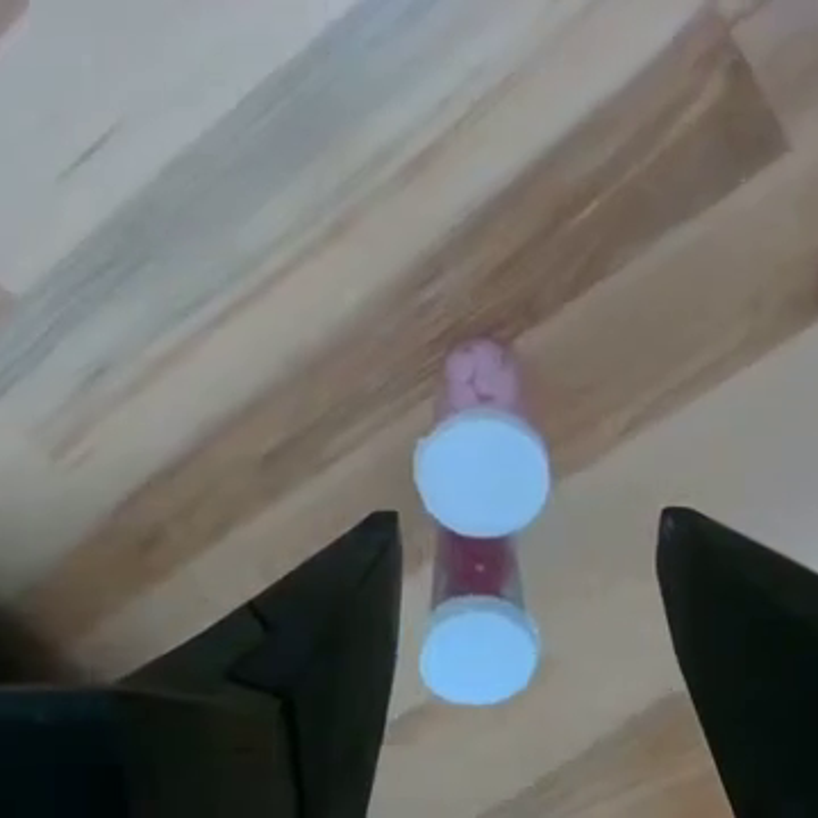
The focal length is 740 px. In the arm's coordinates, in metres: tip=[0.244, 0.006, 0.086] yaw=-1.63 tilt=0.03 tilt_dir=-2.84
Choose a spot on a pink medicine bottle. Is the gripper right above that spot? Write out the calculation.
Pink medicine bottle: pixel (482, 462)
Spot straight below the gripper: (516, 469)
Offset right in the image ~ -0.006 m
Offset up in the image ~ 0.002 m
Image right, in the arm's axes = (cos(yaw), sin(yaw)) = (cos(-1.63), sin(-1.63)) = (-0.059, -0.998)
Image up, in the arm's axes = (-sin(yaw), cos(yaw)) = (0.998, -0.059)
Move = offset right * image right + offset up * image up = -0.006 * (-0.059, -0.998) + 0.002 * (0.998, -0.059) = (0.002, 0.006) m
Target = tip + move = (0.244, 0.006) + (0.002, 0.006) = (0.246, 0.012) m
Distance to move = sqrt(0.002**2 + 0.006**2) = 0.006 m
Lined up (within 0.02 m)? 0.006 < 0.02, so yes
